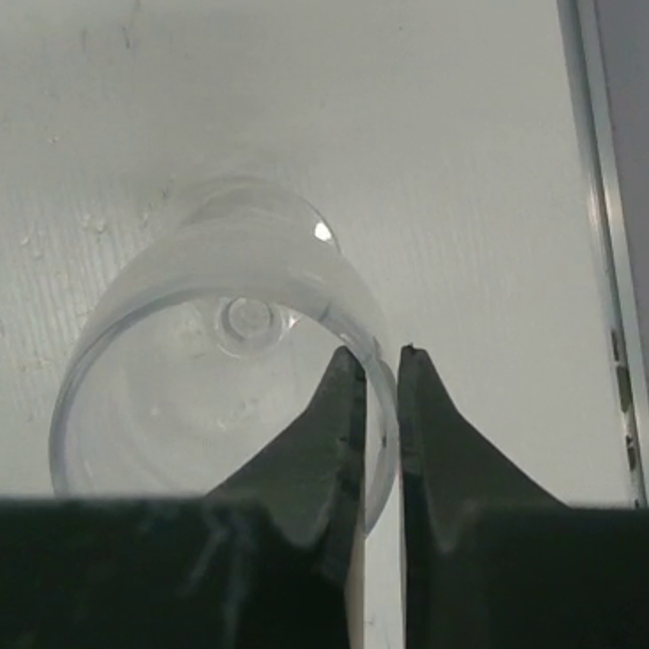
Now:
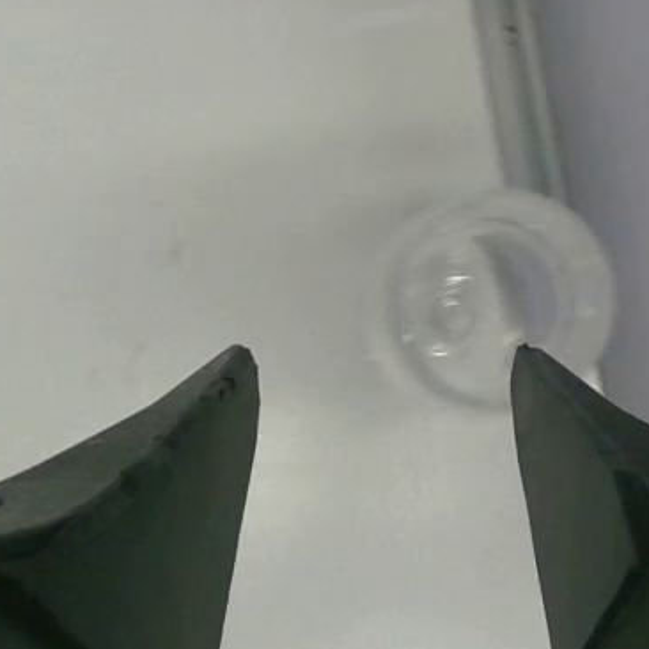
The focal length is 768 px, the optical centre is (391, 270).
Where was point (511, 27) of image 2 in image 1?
out of view
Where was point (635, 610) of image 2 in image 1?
on the gripper
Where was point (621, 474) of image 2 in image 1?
on the gripper
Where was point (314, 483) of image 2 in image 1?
[335, 160]
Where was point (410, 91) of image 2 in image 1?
out of view
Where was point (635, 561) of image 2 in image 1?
on the gripper
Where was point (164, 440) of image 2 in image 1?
on the gripper
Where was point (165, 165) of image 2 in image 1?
out of view
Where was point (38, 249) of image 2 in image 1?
out of view
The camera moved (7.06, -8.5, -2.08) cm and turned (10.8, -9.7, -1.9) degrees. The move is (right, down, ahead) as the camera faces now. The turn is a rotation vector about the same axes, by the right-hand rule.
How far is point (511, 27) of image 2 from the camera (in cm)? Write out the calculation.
In image 1: out of view, so can't triangulate
Depth by eye ≈ 39.4 cm
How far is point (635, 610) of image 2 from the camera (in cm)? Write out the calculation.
In image 1: it moves with the camera, so can't triangulate
Depth by eye ≈ 7.6 cm
